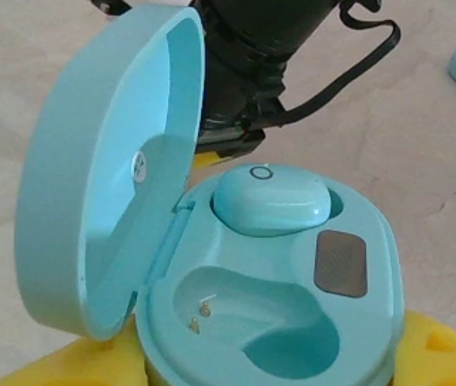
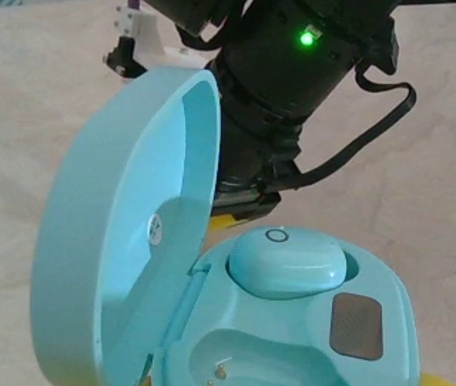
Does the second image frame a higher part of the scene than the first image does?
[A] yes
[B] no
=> A
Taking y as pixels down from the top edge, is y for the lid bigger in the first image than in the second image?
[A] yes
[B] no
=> B
